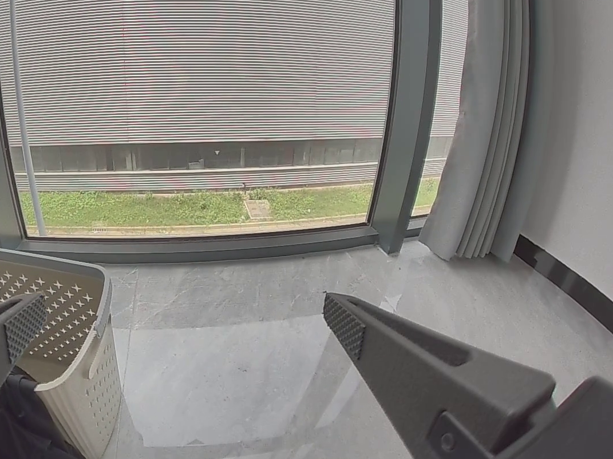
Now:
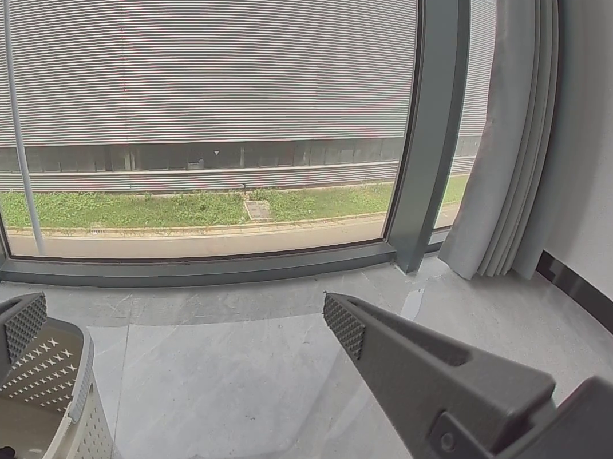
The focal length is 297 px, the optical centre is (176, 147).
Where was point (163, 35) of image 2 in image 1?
[166, 39]
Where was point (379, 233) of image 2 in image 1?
[363, 218]
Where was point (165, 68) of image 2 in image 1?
[167, 68]
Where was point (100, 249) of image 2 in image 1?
[108, 230]
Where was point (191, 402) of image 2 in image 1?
[190, 357]
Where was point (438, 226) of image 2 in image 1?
[415, 214]
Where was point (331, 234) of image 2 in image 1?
[317, 218]
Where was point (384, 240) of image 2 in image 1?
[368, 225]
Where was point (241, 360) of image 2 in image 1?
[234, 323]
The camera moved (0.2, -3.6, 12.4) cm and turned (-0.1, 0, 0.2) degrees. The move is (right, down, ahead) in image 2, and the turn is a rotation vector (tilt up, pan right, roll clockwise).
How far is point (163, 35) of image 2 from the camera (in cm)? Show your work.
Same point in image 1: (166, 39)
Lens distortion: small
Without the rotation = (166, 39) rotated by (0.1, 0, -0.2) degrees = (166, 38)
Parallax in x = 166 − 163 = 3 px, too small to triangulate
Estimated depth ≈ 78.1 cm
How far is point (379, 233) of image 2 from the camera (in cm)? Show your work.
Same point in image 1: (363, 218)
Lens distortion: too large to triangulate
Estimated depth ≈ 101.6 cm
